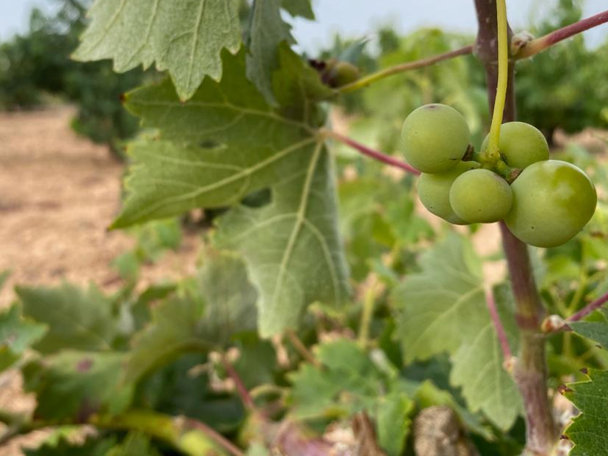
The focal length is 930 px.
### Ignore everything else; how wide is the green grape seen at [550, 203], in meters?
0.014 m wide.

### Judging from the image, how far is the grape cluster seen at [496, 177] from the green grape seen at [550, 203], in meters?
Somewhere around 0.009 m.

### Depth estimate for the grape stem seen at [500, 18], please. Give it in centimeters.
Roughly 15.1 cm from the viewpoint.

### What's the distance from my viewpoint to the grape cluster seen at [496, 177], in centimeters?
I'd estimate 14.0 cm.

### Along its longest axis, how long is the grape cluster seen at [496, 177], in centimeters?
It comes to about 3.2 cm.

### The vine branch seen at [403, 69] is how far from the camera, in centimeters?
It's 19.0 cm away.

